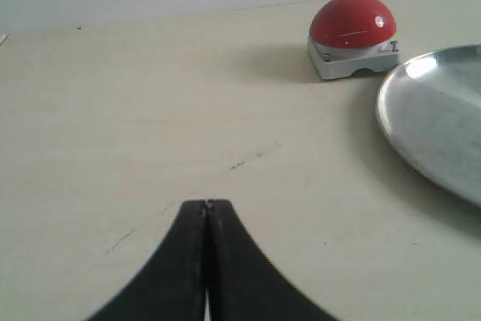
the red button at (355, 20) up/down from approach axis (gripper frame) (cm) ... up: 0.9
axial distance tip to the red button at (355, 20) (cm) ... 36.2
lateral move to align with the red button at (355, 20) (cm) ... right: 16.1
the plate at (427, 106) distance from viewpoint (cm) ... 41.0
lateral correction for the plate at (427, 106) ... right
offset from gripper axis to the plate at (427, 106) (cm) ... right: 21.3, then down: 6.3
